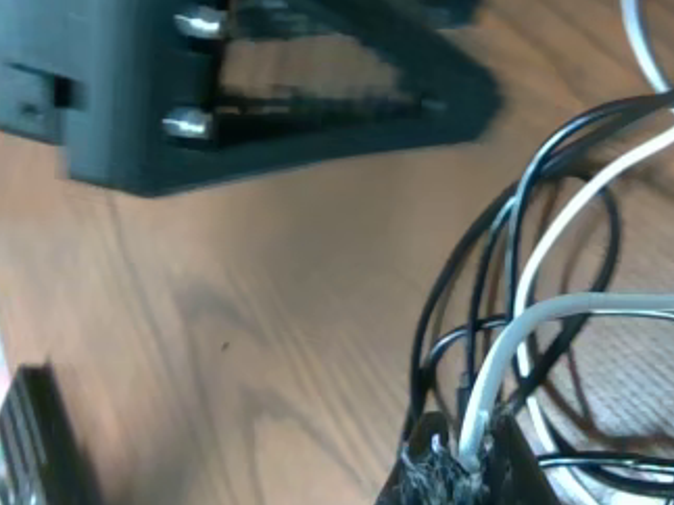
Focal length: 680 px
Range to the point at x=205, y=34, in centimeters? 12.9 cm
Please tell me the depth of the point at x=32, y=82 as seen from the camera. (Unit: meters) 0.141 m
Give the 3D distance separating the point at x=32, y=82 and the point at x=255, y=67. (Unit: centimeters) 28.2 cm
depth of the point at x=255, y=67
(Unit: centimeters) 41.3 cm
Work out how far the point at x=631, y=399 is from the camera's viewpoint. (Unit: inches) 8.3 in
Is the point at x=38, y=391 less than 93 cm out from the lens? Yes
